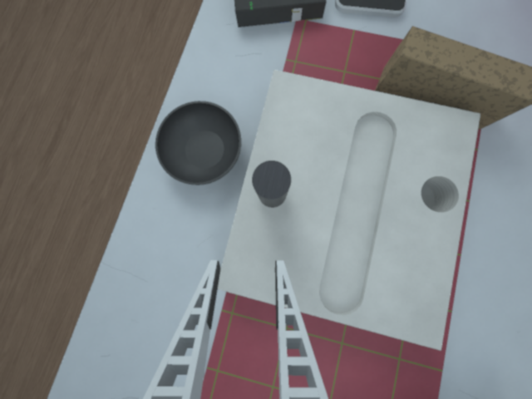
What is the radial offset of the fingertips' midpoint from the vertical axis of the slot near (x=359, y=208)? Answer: Approximately 9.4 centimeters.
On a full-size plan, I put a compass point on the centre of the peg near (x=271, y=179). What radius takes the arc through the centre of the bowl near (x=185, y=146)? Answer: Approximately 8.9 centimeters.
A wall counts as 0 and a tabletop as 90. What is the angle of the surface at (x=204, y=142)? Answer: Approximately 90 deg.
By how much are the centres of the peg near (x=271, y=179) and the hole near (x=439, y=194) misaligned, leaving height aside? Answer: Approximately 14.5 centimeters.
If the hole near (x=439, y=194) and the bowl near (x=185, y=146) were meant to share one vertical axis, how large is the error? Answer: Approximately 22.4 centimeters.
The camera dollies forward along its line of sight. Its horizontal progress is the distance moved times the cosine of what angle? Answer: Approximately 83 deg.
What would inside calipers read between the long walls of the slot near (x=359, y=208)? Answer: Approximately 3.7 centimeters.
